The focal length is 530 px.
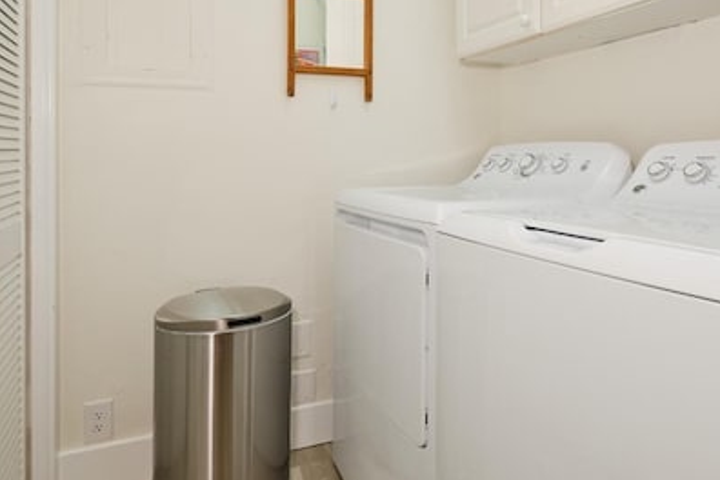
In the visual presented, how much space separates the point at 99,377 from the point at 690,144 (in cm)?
190

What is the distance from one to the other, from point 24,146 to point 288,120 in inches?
31.9

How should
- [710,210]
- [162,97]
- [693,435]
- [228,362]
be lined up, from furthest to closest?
[162,97], [228,362], [710,210], [693,435]

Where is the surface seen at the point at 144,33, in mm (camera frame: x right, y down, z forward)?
(-705, -684, 1726)

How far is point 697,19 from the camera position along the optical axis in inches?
54.5

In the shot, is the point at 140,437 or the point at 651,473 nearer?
the point at 651,473

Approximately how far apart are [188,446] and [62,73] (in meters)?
1.18

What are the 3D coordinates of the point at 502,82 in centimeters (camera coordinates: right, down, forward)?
(63, -70, 224)

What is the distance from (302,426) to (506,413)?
1.25 m

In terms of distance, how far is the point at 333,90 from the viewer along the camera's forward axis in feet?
6.46

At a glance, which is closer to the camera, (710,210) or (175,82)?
(710,210)

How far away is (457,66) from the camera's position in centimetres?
215

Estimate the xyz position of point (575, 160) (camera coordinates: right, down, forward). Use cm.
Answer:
(68, -25, 160)

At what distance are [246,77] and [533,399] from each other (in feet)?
4.78

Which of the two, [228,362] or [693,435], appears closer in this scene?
[693,435]

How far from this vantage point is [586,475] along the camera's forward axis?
806 millimetres

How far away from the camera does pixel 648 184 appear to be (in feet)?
4.28

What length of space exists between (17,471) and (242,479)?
61cm

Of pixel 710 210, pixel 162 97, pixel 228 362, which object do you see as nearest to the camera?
pixel 710 210

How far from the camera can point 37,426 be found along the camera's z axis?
5.47 feet

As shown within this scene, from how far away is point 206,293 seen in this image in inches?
65.0

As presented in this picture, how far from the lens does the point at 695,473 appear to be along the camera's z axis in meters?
0.65

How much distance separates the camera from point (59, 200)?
67.0 inches
